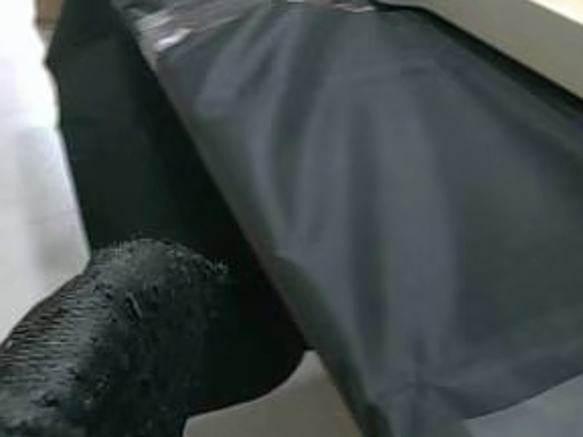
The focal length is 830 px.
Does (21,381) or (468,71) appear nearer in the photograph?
(21,381)

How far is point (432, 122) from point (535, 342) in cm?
13.7

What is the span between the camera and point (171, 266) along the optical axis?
0.303 ft

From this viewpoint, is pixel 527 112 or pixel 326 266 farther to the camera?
pixel 527 112

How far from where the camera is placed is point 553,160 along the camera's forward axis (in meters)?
0.307

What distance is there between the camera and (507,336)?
0.233 meters

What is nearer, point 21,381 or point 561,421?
point 21,381

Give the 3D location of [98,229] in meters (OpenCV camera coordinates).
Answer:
(-0.160, 0.009, 0.703)

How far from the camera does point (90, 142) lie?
662 millimetres

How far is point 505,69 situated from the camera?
1.210ft

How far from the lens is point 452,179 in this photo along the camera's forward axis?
0.306 m

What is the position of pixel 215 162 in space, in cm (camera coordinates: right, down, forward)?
(-3.1, -2.3, 34.0)

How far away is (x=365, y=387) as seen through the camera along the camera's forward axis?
0.224 m

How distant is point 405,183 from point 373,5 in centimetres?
18.4

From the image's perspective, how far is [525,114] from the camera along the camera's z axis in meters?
0.336

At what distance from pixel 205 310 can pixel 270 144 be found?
0.248m

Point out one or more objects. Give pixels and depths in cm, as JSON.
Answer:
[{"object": "black-covered tabletop", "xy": [422, 172], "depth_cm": 31.1}]

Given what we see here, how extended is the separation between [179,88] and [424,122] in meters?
0.125
